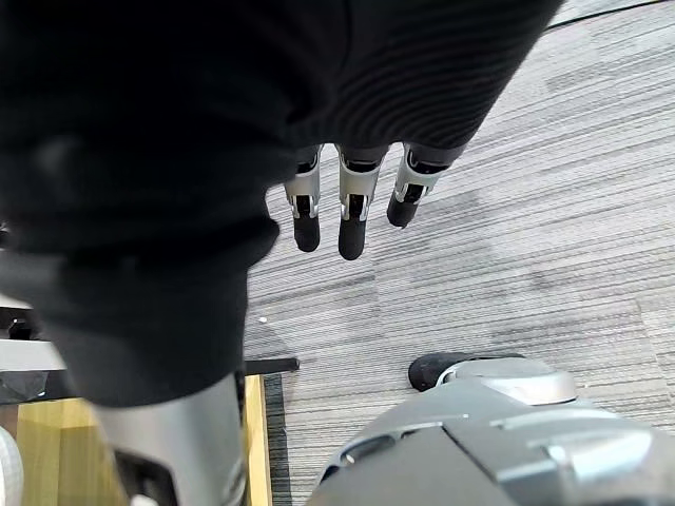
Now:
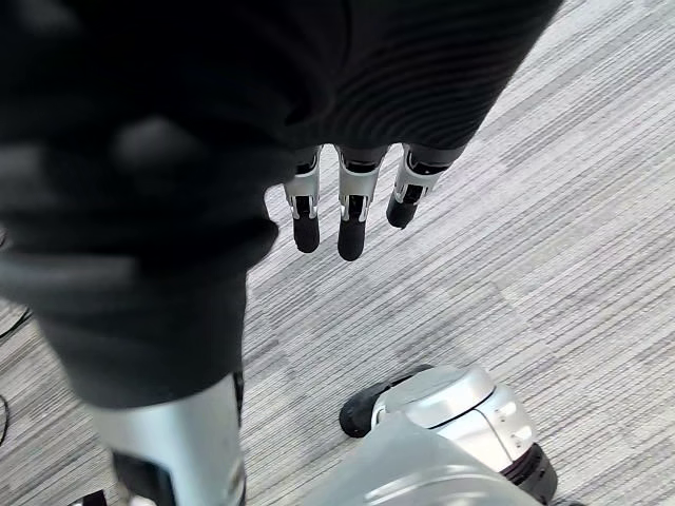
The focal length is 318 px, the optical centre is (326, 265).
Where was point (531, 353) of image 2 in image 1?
[644, 387]
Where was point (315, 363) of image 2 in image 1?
[403, 310]
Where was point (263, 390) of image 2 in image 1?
[344, 315]
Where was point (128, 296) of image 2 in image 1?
on the gripper
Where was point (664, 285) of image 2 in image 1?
out of view
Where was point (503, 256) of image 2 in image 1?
[661, 279]
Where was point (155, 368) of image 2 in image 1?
on the gripper
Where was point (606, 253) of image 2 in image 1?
out of view
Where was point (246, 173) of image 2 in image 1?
on the gripper
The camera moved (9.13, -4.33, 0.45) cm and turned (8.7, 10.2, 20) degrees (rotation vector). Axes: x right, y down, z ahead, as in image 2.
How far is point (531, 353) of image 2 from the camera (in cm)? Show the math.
In image 1: (644, 387)
Lens distortion: too large to triangulate
Depth by eye ≈ 47.1 cm
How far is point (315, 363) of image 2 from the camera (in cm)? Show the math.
In image 1: (403, 310)
Lens distortion: small
With the camera's turn undone = (403, 310) rotated by (-8.7, -10.2, -20) degrees = (366, 338)
Disparity in x = 366 - 315 = 51 px
Pixels from centre = 366 - 326 = 40 px
Depth = (focal length · move right - pixels from centre · move ahead) / disparity = (318 · 9.13 - 40 · 0.45) / 51 = (2903.34 - 18) / 51 = 2885.34 / 51 = 56.6 cm
